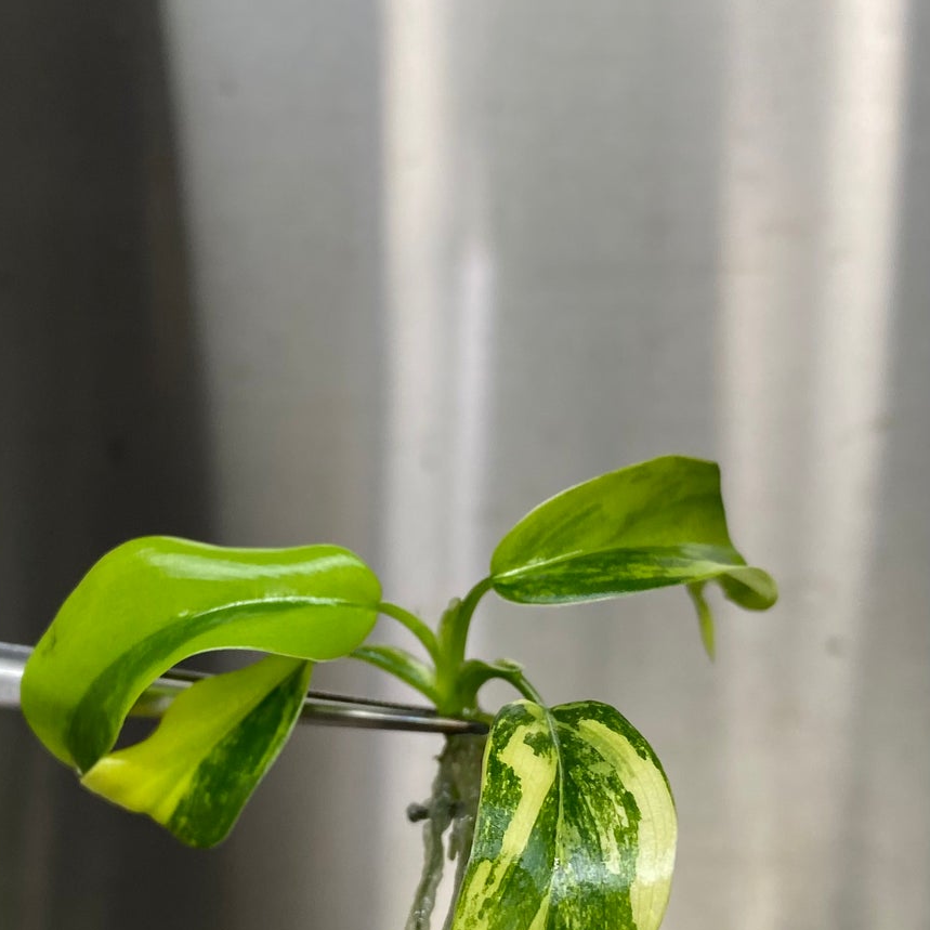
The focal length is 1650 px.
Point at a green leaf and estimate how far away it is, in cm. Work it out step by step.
Position in the image: (180, 626)
Opposite edges: (22, 684), (367, 567)
Size in the image = sqrt((367 - 22)^2 + (684 - 567)^2) = 364 px
Physical size ≈ 3.3 cm
Distance from the camera = focal length * physical size / size in the image = 1650 * 3.3 / 364 = 15.0 cm
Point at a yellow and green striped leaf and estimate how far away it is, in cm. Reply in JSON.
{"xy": [558, 881], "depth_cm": 13.5}
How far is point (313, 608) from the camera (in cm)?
15.3
